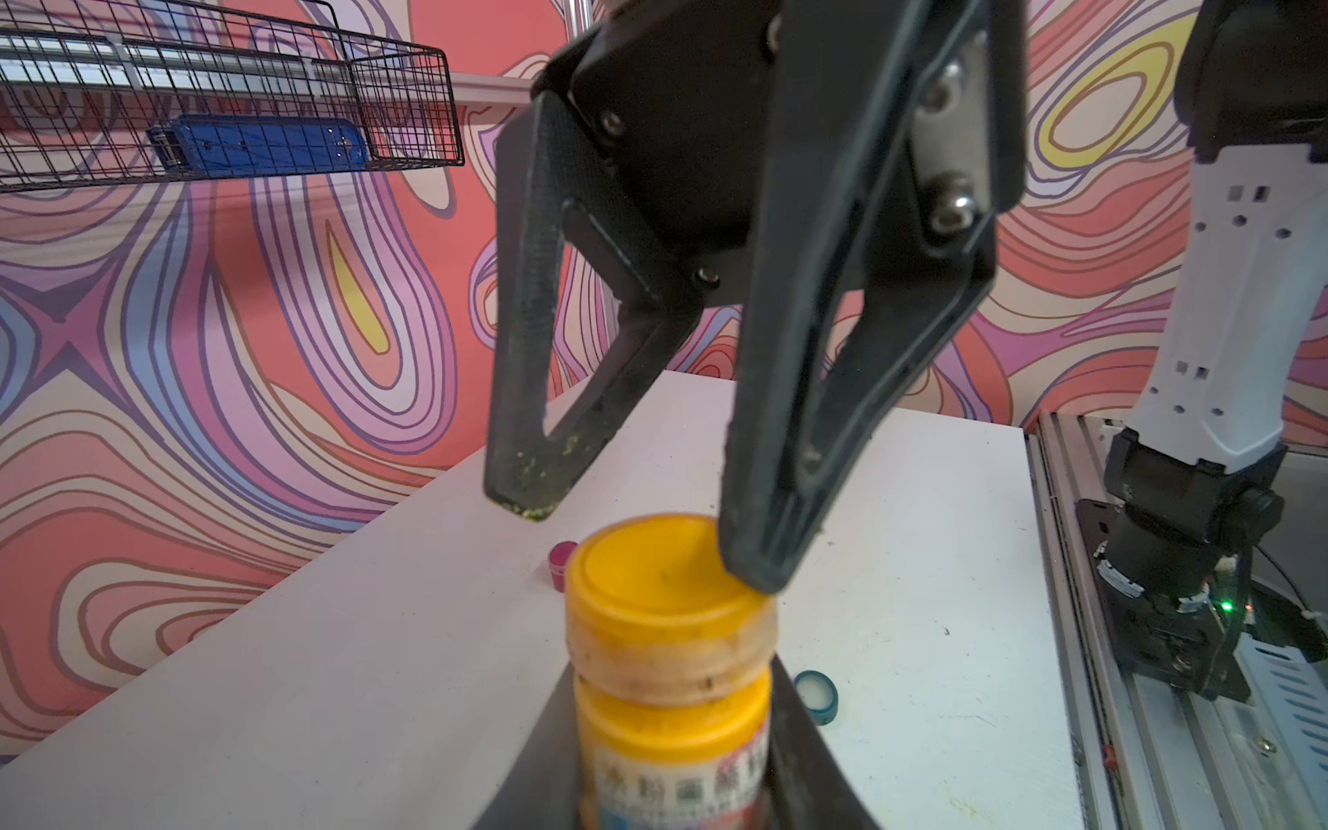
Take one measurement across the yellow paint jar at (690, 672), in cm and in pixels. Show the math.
Actual size ≈ 2.9 cm
Opposite edges: (576, 672), (769, 672)
Apparent size = 769 − 576 = 193 px
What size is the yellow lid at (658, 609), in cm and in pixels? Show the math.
Actual size ≈ 3.1 cm
Opposite edges: (567, 613), (774, 606)
Apparent size = √((774 − 567)² + (613 − 606)²) = 207 px
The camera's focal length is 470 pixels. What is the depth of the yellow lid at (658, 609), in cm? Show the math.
Distance from the camera = focal length × actual size ÷ apparent size = 470 × 3.1 ÷ 207 = 7.0 cm
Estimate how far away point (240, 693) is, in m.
0.40
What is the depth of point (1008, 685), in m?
0.35
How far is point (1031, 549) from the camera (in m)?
0.45
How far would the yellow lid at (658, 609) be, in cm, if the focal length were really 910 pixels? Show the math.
Distance from the camera = focal length × actual size ÷ apparent size = 910 × 3.1 ÷ 207 = 13.6 cm
